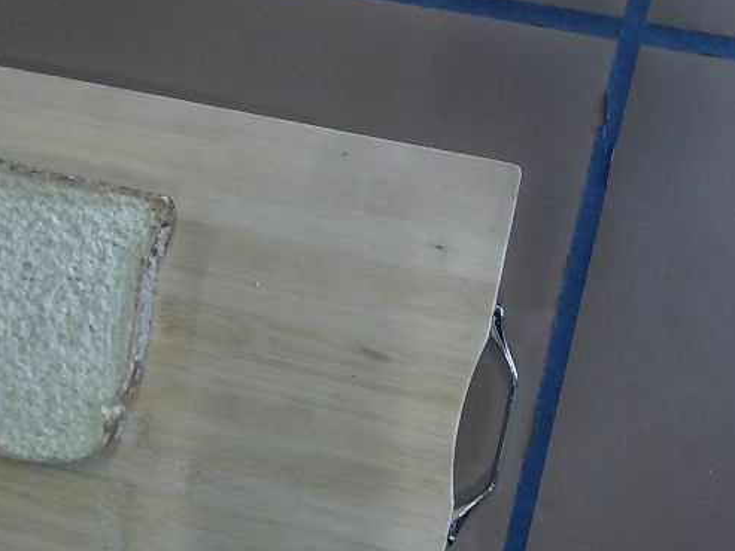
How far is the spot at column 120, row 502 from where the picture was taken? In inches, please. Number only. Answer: 13.5
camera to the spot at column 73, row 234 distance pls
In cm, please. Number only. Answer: 32.6
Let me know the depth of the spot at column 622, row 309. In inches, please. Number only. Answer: 12.8
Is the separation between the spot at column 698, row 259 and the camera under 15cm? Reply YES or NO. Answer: NO
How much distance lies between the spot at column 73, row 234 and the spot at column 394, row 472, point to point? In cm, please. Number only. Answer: 18.9
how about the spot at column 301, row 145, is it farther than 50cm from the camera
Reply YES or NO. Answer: NO
